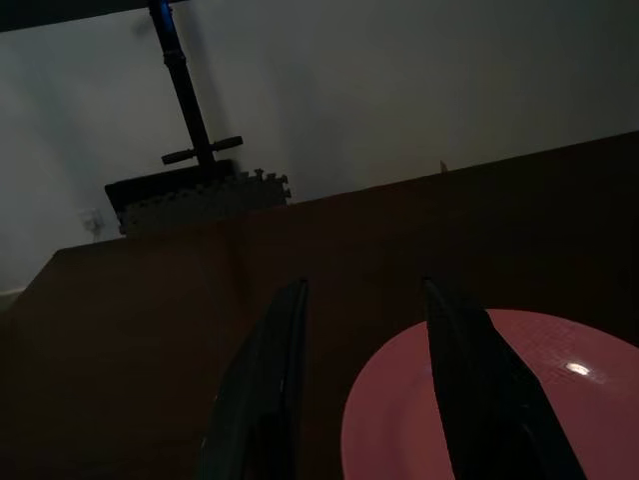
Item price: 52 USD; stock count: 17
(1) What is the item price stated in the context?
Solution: 52 USD
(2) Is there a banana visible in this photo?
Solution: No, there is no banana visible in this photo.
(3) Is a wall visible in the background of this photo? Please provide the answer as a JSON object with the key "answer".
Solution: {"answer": "yes"}
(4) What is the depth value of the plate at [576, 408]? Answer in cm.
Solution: 23.3 centimeters
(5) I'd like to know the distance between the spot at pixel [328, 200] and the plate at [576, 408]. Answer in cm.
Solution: 35.5 centimeters
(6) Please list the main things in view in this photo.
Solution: Pink plate, dark table, gripper fingers, black upright pole, interlocking mat, pale wall
